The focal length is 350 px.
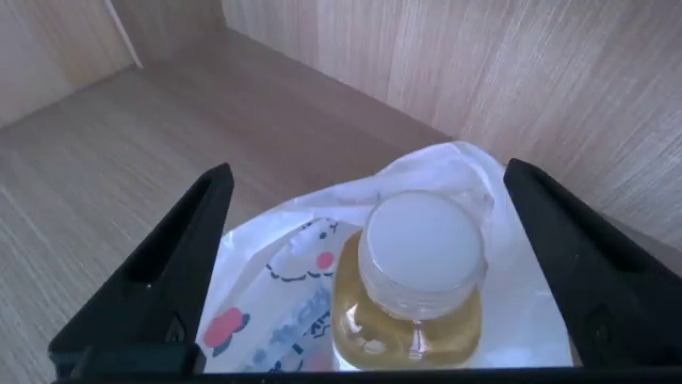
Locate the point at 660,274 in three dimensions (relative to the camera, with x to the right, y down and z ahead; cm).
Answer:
(6.6, 1.8, 7.1)

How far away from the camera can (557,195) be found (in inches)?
3.76

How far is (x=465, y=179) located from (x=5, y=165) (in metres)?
0.442

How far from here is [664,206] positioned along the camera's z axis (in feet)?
0.911

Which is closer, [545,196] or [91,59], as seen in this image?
[545,196]

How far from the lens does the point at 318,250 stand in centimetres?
23.2

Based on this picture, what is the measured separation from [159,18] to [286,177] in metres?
0.283

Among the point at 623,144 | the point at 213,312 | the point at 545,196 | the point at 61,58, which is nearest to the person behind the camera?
the point at 545,196

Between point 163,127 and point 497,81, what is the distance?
0.347 metres

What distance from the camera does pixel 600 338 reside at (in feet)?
0.250

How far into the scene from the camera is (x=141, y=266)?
2.95 inches

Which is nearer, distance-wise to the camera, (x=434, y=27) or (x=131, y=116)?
(x=434, y=27)

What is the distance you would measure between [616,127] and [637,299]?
0.259 metres

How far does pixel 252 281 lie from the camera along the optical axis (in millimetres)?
219

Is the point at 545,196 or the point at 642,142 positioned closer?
the point at 545,196

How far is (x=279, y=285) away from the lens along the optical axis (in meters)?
0.226

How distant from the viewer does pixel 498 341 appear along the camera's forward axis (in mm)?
178

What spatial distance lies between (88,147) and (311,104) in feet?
0.808

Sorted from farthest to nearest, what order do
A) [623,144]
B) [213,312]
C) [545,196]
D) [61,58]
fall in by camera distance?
[61,58]
[623,144]
[213,312]
[545,196]

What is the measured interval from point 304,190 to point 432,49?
17.8 centimetres

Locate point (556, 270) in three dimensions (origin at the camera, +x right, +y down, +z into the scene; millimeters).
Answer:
(57, 22, 92)

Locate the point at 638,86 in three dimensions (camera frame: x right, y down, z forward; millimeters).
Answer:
(208, -70, 241)

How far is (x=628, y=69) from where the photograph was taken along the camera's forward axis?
0.239 meters
